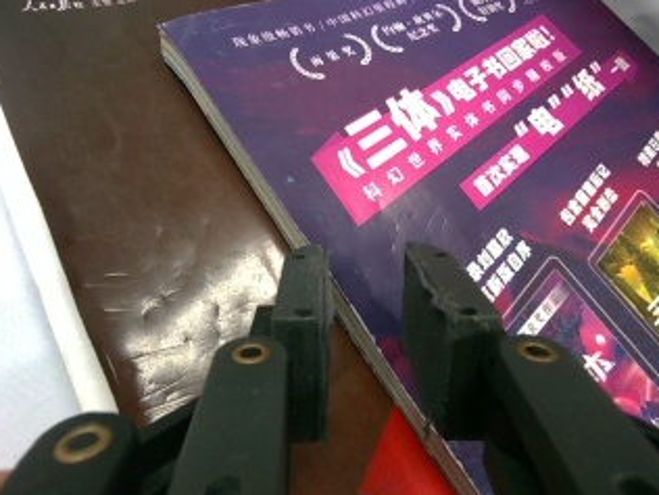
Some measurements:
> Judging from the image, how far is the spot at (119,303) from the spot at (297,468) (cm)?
5.8 cm
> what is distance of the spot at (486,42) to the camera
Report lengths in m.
0.181 m
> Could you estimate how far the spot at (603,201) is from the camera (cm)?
16.2 cm
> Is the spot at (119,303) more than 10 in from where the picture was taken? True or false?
false
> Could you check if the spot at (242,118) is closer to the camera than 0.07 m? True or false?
false
